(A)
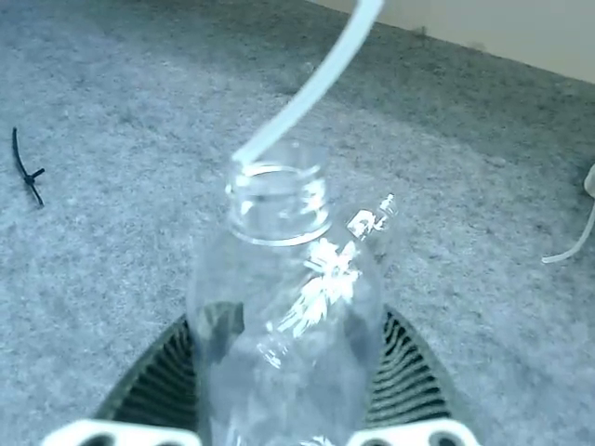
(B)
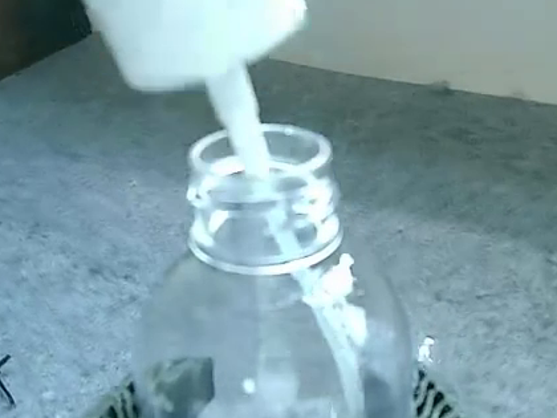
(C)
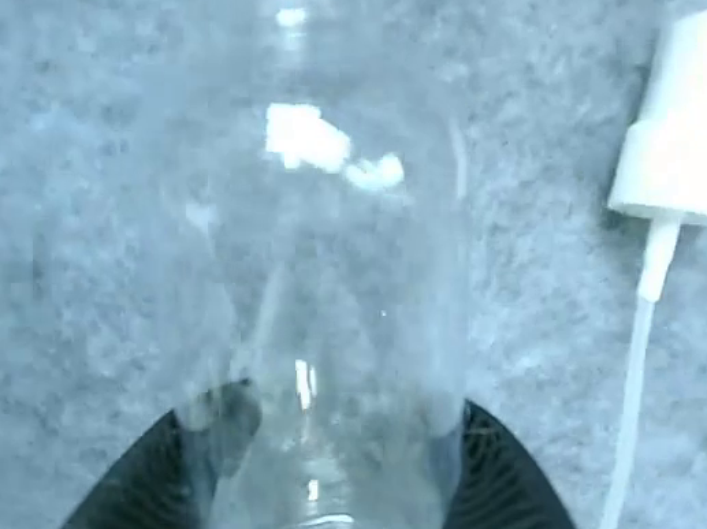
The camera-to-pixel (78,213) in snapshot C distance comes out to 15.1 cm.
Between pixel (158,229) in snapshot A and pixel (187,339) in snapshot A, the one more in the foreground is pixel (187,339) in snapshot A.
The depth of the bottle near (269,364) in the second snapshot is 9.2 cm.
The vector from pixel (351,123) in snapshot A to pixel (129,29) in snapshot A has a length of 29.3 cm.
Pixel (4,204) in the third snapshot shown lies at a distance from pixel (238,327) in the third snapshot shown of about 6.5 cm.
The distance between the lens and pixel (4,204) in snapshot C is 15.1 cm.
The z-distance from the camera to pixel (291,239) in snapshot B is 8.9 cm.
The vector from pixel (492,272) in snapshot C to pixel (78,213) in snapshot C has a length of 10.2 cm.
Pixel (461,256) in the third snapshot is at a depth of 14.6 cm.
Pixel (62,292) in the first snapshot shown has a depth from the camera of 22.2 cm.
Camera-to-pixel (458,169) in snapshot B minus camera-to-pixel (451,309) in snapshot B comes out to 10.1 cm.
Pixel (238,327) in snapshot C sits 14.7 cm from the camera.
